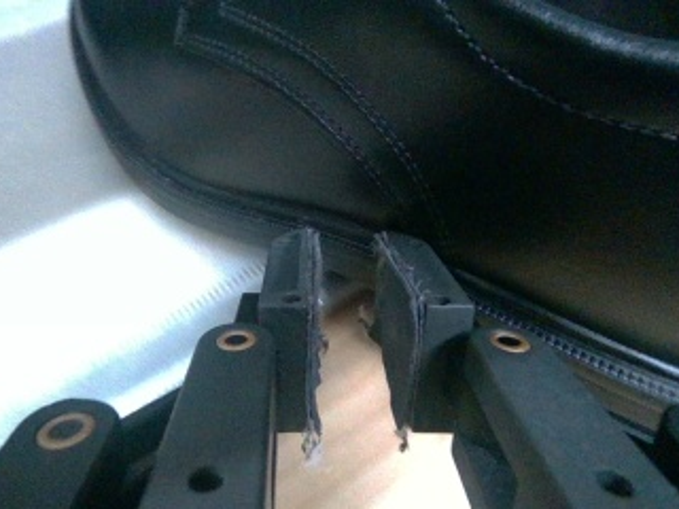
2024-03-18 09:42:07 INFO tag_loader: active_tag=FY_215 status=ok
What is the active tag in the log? The active tag is FY_215.
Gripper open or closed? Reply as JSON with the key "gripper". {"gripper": "open"}
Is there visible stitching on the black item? Yes, there is.
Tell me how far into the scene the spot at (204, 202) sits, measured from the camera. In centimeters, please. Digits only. 14.4
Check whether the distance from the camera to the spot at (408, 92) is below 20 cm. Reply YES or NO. YES
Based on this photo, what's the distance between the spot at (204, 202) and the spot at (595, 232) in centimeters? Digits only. 10.7
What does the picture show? A black two-jawed gripper is in front of a shiny black leather-like item with stitched seams, with a white surface on the left and a light tan one below.
